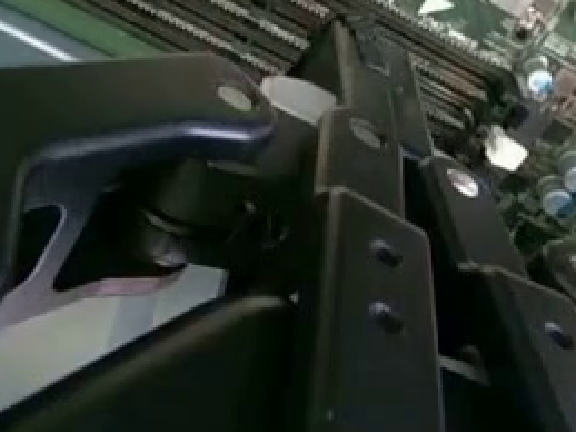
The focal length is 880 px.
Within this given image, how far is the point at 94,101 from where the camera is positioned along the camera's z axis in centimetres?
10.0

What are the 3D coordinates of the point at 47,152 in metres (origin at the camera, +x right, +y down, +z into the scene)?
(-0.024, -0.007, 0.090)

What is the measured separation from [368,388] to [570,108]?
17.5 centimetres

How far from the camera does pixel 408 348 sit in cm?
8.4

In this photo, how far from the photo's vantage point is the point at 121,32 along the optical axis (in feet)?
0.725

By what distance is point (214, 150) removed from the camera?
10.8 cm

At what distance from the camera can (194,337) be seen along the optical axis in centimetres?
8.4

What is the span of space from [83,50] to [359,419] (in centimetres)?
17.0

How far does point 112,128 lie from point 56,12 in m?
0.133

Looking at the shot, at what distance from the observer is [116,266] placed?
4.33 inches

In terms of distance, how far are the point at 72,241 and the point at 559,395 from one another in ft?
0.181

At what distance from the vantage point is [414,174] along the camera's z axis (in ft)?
0.417

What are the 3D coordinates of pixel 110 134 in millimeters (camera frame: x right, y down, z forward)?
(-20, -9, 97)

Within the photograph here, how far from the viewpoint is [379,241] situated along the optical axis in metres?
0.097

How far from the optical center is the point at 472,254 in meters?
0.110

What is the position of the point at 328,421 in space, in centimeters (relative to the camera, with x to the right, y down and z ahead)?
(0.3, 1.6, 7.1)

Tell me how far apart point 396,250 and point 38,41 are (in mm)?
149
